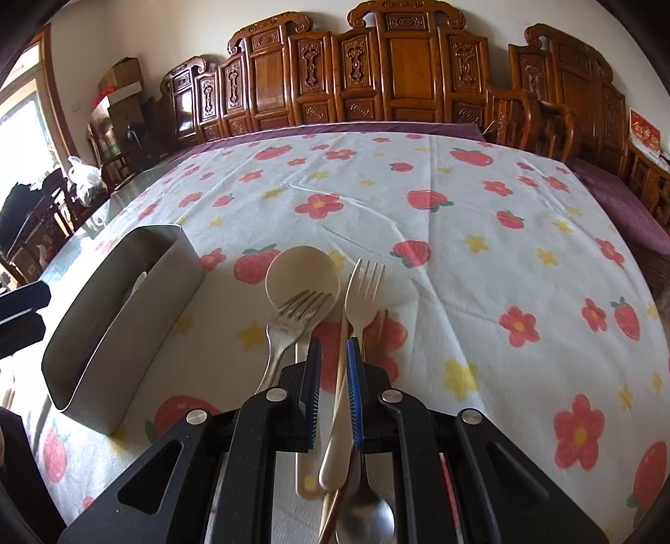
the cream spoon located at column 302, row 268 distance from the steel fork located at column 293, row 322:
2 inches.
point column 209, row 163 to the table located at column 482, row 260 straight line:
24 inches.
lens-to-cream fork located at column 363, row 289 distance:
7 inches.
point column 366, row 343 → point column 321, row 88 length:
49 inches.
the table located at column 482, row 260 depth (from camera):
8 inches.
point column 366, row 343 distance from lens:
7 inches.
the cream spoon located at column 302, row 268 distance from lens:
8 inches.
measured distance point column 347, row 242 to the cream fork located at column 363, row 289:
3 inches.
